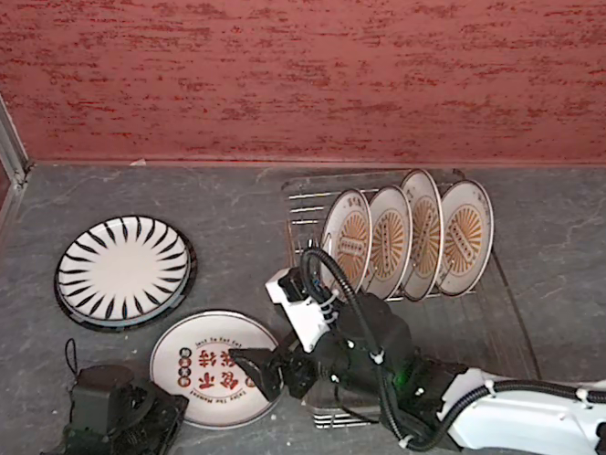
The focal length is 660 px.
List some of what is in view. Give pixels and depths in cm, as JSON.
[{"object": "brown rimmed cream plate", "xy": [108, 283], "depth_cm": 104.2}, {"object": "white blue striped plate", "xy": [124, 270], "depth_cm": 106.4}, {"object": "white rear sunburst plate", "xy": [469, 221], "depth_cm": 100.8}]
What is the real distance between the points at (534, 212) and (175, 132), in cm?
67.1
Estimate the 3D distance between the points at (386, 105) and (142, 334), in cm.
56.9
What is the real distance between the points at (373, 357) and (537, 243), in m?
0.611
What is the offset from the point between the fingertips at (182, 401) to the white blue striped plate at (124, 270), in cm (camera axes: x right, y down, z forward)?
-12.3, -17.0, 15.3
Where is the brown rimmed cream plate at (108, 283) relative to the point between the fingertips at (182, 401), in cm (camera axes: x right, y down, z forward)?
-14.2, -15.2, 13.1
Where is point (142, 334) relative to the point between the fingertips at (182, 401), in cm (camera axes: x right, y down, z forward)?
-7.8, -7.7, 9.3
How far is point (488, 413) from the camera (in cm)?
59.6
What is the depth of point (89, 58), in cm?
110.1
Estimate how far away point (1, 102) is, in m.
1.174
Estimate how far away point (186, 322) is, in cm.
99.5
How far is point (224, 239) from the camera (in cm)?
113.8
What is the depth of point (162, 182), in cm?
122.7
